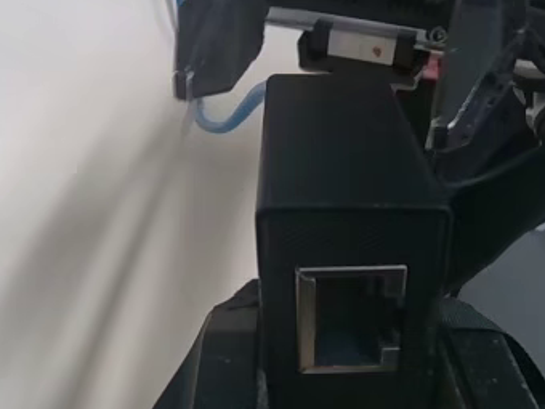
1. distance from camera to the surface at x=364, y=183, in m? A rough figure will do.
0.07
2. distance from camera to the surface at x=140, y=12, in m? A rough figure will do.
0.44
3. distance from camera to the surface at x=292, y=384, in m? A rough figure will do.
0.07
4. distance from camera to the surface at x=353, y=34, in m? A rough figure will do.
0.18
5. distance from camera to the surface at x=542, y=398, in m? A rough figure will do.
0.07
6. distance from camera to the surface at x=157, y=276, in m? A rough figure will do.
0.25
